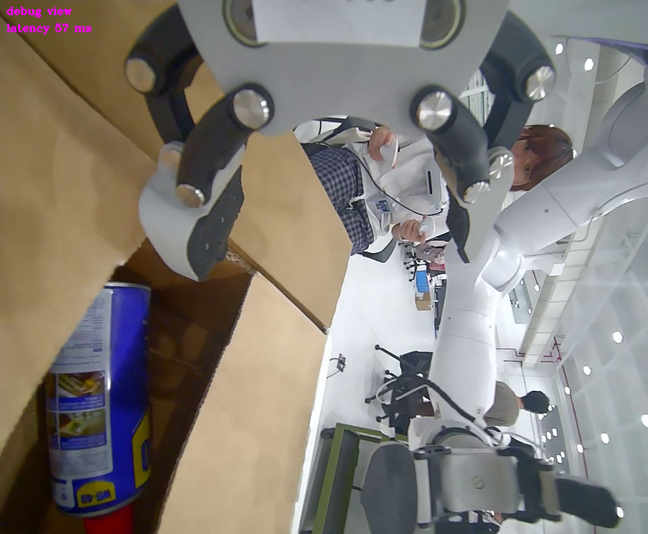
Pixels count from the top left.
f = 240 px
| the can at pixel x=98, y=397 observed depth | 5.7 inches. |
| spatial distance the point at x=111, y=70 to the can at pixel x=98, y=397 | 7.4 inches. |
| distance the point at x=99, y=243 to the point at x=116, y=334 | 4.1 inches. |
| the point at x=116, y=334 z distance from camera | 6.3 inches. |
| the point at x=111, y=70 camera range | 3.7 inches. |
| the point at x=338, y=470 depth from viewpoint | 51.5 inches. |
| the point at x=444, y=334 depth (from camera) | 14.5 inches. |
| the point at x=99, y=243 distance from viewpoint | 3.5 inches. |
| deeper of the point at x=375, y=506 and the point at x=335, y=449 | The point at x=335, y=449. |
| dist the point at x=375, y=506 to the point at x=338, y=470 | 58.9 inches. |
